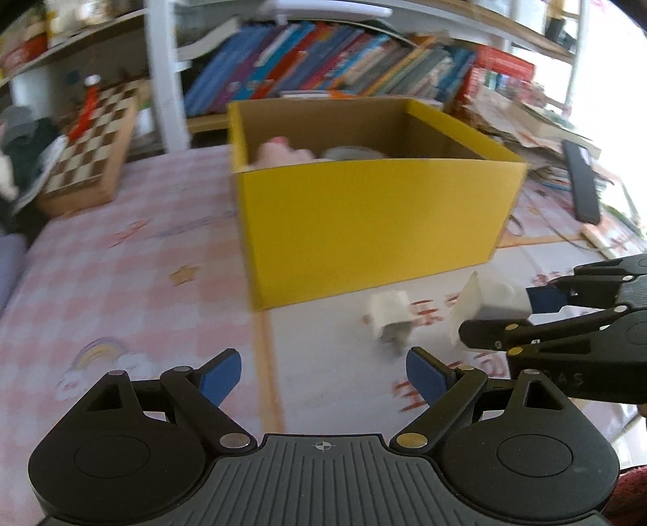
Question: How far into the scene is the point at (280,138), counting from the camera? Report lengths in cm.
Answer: 27.0 centimetres

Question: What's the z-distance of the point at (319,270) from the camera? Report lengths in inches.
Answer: 8.7 inches

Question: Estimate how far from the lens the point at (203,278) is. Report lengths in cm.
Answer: 25.8 centimetres

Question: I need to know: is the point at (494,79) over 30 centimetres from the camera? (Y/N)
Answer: Y

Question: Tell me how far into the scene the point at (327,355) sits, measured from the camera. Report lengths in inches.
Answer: 8.3 inches

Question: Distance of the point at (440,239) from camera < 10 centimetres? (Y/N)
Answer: N

